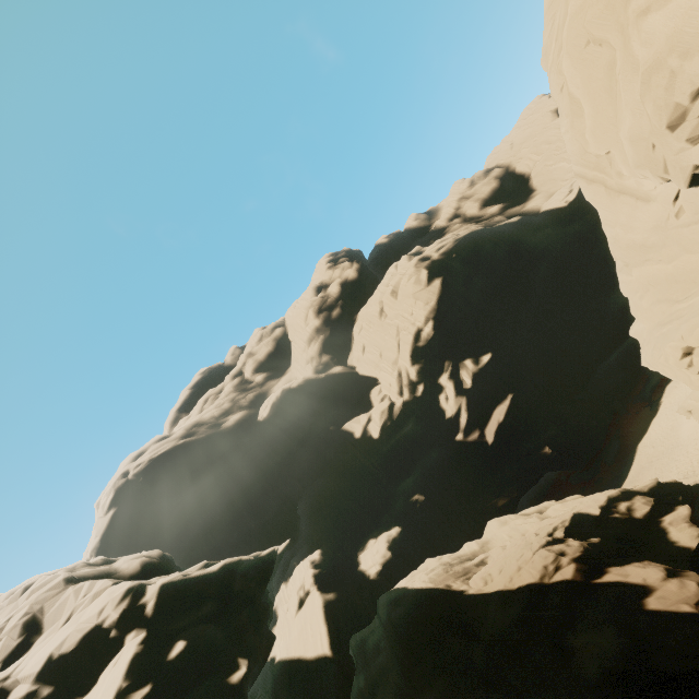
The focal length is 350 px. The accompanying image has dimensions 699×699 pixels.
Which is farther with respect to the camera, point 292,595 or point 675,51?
point 292,595

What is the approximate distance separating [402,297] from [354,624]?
43088mm

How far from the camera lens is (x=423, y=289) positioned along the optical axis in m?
54.6

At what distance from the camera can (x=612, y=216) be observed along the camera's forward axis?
23.1 m

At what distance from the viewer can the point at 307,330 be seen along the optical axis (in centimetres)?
7531

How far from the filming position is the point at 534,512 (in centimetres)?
2419

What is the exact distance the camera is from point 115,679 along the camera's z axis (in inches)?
441

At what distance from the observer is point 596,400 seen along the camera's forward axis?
45250 mm

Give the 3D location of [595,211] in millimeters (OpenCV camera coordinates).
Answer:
(40740, -22854, 57812)

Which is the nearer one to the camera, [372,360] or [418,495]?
[418,495]

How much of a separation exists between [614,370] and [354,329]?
41294 millimetres

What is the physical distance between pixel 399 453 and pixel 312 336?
32127 millimetres

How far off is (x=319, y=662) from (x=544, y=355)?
43.6 metres

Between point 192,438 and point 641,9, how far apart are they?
75.1 meters

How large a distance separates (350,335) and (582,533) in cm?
5923

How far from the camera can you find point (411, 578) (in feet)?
67.7

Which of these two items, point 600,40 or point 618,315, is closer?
point 600,40

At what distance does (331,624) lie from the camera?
112 feet

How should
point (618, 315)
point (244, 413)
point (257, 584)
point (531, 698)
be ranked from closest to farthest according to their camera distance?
point (531, 698)
point (257, 584)
point (618, 315)
point (244, 413)

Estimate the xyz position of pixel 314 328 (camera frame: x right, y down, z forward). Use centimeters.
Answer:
(-762, -457, 7506)

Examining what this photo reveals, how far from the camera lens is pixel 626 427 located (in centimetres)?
4244

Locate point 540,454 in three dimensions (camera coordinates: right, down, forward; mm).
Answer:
(22801, 12609, 41812)

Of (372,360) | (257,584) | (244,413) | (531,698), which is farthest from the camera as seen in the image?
(244,413)
